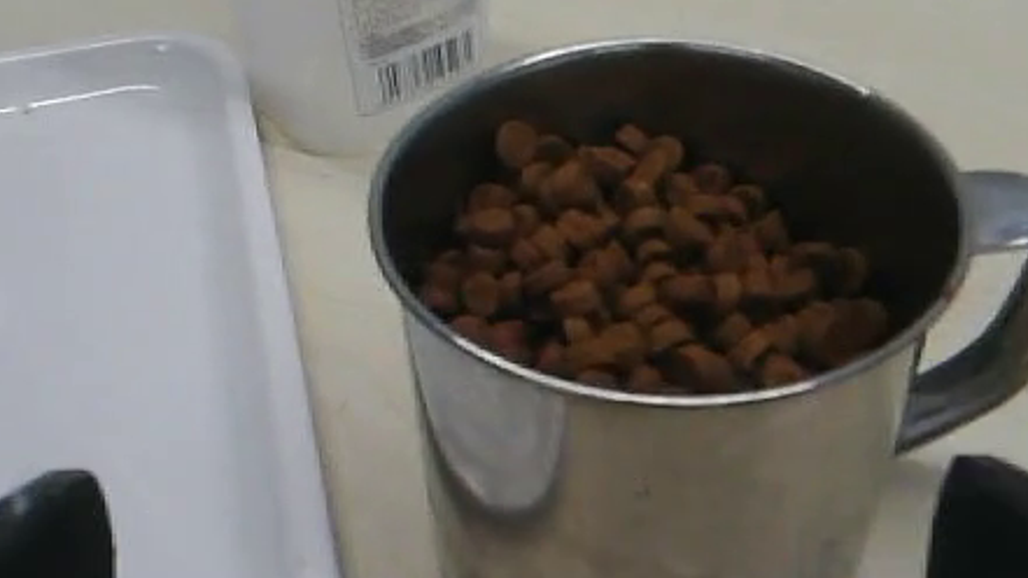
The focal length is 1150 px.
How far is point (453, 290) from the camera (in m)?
0.18
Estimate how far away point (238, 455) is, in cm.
23.1
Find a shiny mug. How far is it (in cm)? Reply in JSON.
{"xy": [653, 551], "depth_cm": 15.6}
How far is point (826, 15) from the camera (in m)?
0.36
